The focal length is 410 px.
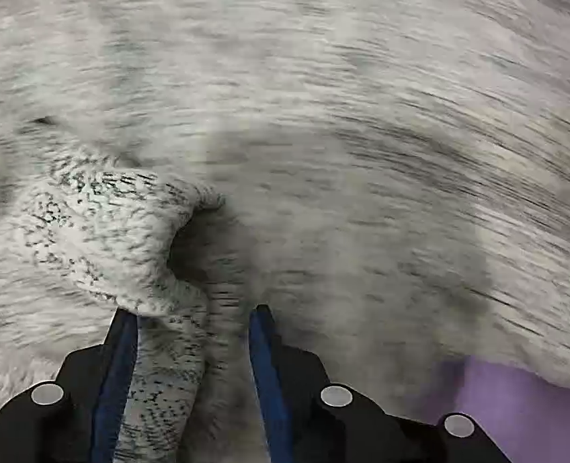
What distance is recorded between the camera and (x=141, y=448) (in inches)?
4.07

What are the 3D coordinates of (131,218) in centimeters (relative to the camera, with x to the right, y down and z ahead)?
(-3.7, -0.3, 9.6)

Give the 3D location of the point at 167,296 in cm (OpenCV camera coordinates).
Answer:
(-3.0, 1.7, 10.3)

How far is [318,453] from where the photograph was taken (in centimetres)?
6.8

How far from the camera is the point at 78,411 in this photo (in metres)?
0.07

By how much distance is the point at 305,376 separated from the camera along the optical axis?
0.09m

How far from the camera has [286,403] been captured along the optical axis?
80 mm

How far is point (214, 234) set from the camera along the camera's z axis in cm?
12.6

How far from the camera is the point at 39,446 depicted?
5.4cm

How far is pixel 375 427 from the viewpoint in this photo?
0.07m

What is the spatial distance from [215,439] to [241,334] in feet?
0.12

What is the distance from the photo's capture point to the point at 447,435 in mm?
69

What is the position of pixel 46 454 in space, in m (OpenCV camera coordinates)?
(-0.038, 0.039, 0.054)
